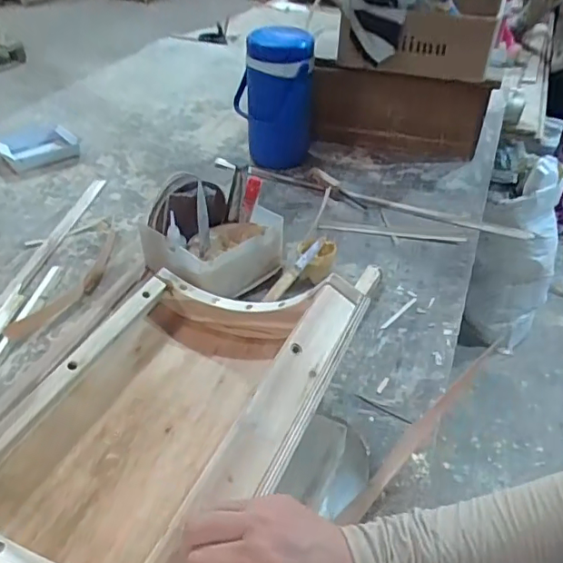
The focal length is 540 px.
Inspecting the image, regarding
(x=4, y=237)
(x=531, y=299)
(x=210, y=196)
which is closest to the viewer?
(x=210, y=196)

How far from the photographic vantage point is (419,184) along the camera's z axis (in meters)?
1.03

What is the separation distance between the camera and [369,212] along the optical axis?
3.091 ft

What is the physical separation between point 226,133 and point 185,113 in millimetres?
141

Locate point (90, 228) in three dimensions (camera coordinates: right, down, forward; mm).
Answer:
(-317, -88, 890)

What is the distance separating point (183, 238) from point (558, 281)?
69.95 inches

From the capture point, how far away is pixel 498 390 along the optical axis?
1.69m

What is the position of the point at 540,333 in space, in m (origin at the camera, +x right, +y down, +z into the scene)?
(0.919, 0.185, 1.902)

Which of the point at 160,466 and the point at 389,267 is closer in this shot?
the point at 160,466

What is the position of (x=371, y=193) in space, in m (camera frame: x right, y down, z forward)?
(0.167, -0.162, 0.990)

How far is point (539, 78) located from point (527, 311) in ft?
2.78

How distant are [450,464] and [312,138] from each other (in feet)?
3.20

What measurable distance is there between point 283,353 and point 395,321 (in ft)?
0.94

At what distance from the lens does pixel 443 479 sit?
1434mm

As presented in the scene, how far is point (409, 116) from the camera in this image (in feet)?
3.65

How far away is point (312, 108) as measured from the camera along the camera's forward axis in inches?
41.94

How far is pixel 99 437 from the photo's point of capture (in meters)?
0.57

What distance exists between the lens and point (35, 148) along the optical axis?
1076 millimetres

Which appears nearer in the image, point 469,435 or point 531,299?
point 469,435

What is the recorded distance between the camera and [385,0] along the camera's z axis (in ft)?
3.08

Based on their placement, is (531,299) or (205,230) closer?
(205,230)

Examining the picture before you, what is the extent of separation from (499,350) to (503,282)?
27.5cm

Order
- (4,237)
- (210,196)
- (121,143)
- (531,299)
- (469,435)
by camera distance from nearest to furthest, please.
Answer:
(210,196)
(4,237)
(121,143)
(469,435)
(531,299)
